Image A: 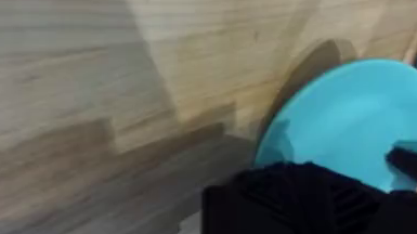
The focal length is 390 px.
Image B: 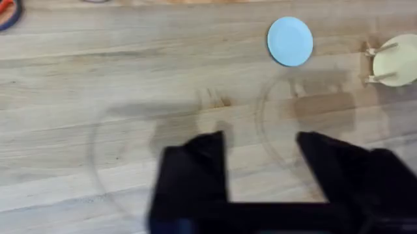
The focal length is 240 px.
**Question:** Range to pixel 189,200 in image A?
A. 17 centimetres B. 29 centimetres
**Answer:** A.

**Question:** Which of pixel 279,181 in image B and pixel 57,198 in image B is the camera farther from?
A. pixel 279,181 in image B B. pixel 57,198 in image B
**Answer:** A.

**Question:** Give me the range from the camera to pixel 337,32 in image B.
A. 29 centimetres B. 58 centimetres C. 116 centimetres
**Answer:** B.

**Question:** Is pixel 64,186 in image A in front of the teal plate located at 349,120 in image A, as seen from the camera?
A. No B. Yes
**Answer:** B.

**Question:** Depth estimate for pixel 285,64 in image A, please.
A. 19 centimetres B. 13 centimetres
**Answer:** A.

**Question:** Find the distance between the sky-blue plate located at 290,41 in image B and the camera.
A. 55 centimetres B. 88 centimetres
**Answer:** A.

